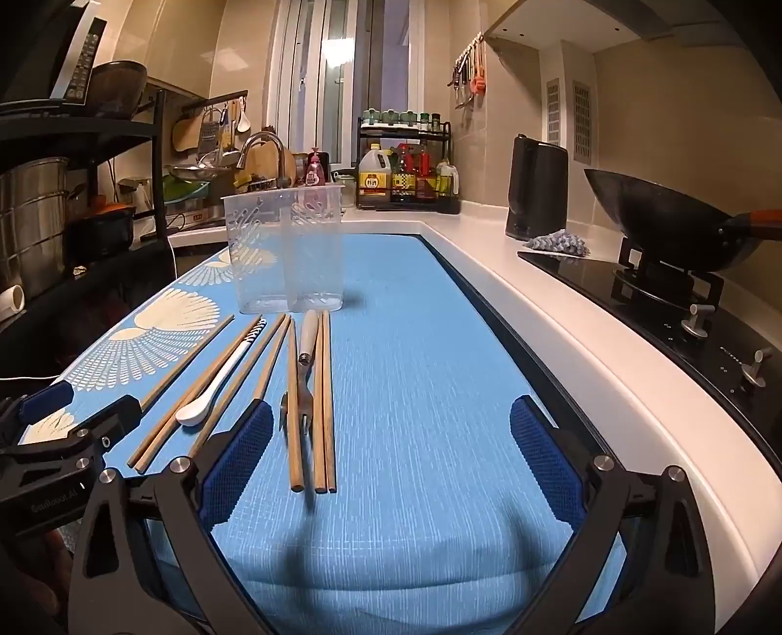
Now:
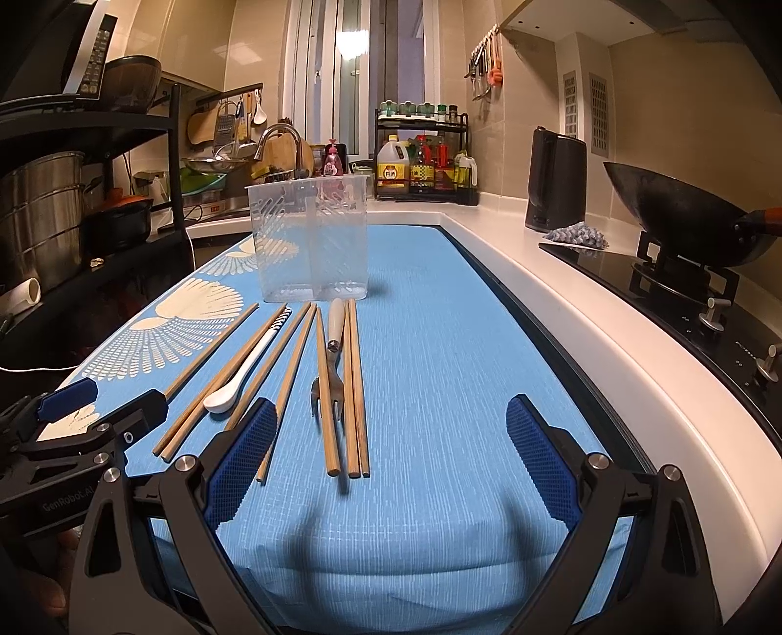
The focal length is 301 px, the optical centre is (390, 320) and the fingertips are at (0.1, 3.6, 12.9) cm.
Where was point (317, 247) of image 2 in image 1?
[293, 257]
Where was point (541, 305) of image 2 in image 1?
[519, 316]
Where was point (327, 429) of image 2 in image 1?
[293, 444]
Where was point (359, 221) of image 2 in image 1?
[335, 231]
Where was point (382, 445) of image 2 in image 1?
[349, 459]
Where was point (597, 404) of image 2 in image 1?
[573, 416]
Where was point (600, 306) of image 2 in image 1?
[579, 317]
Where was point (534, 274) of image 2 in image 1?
[512, 285]
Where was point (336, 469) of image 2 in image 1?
[299, 485]
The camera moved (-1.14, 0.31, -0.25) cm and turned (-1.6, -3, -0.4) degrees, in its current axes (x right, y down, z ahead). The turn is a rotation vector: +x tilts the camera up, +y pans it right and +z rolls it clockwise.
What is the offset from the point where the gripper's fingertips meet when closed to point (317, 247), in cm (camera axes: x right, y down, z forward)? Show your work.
Match in image 1: (293, 257)
Lens distortion: small
Without the rotation = (293, 257) rotated by (1.6, 3, 0.4) degrees = (310, 249)
Disparity in x = 310 - 317 = -7 px, too small to triangulate
Depth by eye ≈ 35.0 cm
Right of the camera ≈ -8.8 cm
Down from the camera ≈ -8.8 cm
Offset = (right, down, depth) - fingertips = (-8.8, -8.8, 35.0) - (0.1, 3.6, 12.9) = (-8.9, -12.4, 22.1) cm
Would the fingertips close on that exact spot? no
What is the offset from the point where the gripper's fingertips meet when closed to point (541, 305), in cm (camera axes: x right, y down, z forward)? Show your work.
Match in image 1: (519, 316)
Lens distortion: small
Without the rotation = (519, 316) rotated by (1.6, 3, 0.4) degrees = (538, 308)
Disparity in x = 538 - 541 = -3 px, too small to triangulate
Depth by eye ≈ 28.7 cm
Right of the camera ≈ 15.9 cm
Down from the camera ≈ -1.6 cm
Offset = (right, down, depth) - fingertips = (15.9, -1.6, 28.7) - (0.1, 3.6, 12.9) = (15.8, -5.2, 15.8) cm
Would the fingertips close on that exact spot? no
